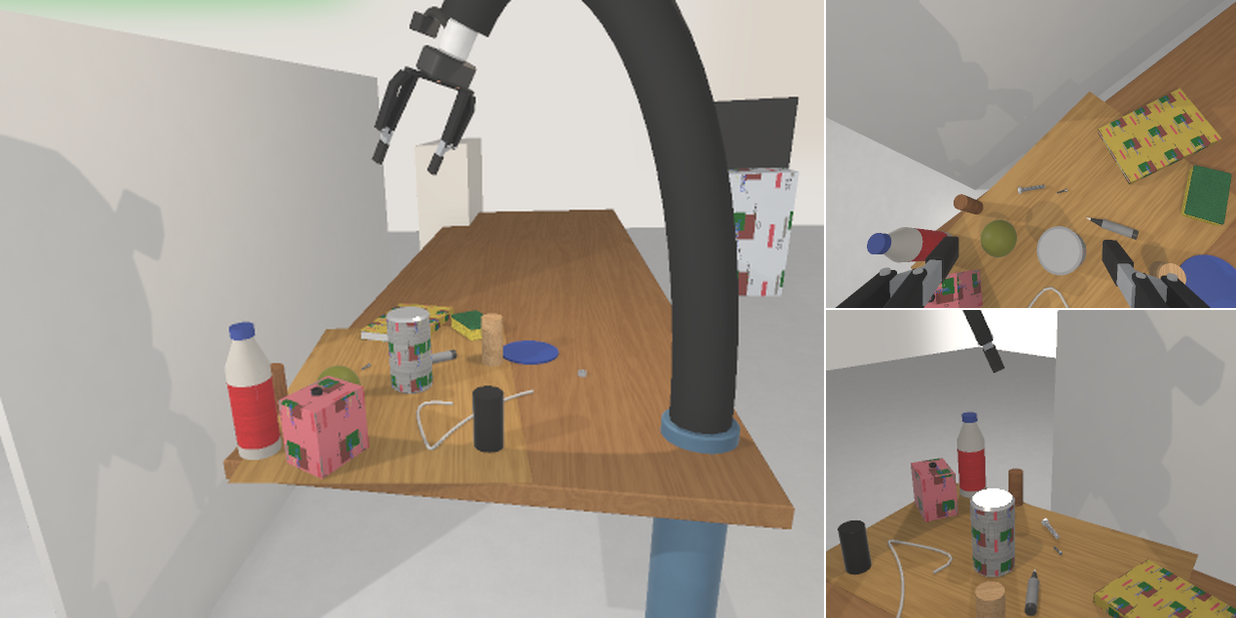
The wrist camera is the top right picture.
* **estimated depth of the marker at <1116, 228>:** 45 cm
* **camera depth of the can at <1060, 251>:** 36 cm
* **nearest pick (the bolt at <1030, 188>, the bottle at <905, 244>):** the bottle
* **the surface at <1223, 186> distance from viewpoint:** 42 cm
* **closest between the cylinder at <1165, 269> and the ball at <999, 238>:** the cylinder
